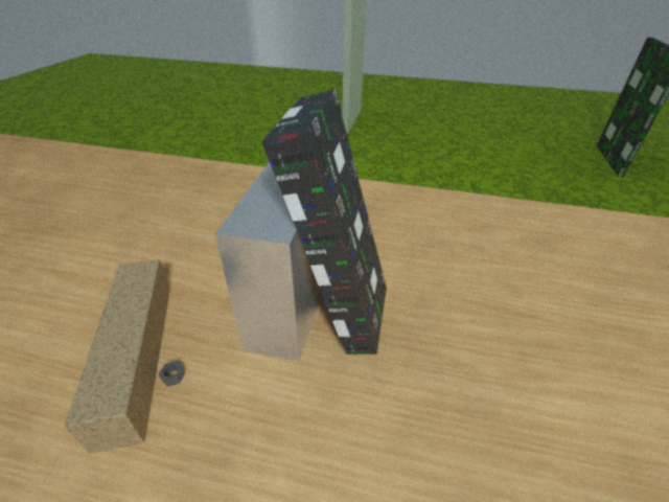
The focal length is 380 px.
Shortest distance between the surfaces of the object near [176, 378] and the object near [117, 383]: 0.4 centimeters
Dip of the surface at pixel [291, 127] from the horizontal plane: 16 degrees
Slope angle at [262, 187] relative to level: 0 degrees
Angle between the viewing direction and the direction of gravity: 51 degrees
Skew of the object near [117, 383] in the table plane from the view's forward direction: 12 degrees
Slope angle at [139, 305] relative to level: 0 degrees
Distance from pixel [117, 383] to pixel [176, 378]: 4.6 centimeters
